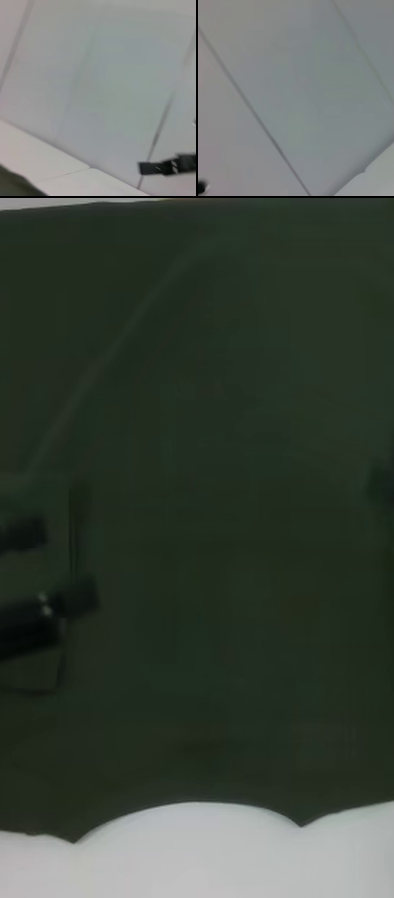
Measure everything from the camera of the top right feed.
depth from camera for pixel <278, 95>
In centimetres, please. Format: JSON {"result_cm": 90.6}
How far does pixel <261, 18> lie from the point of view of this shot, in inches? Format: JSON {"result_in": 35.9}
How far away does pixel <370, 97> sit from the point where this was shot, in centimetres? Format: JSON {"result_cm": 99.9}
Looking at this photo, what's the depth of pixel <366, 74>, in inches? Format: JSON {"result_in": 39.5}
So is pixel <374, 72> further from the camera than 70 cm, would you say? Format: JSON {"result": true}
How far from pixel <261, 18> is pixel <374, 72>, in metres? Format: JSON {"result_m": 0.376}
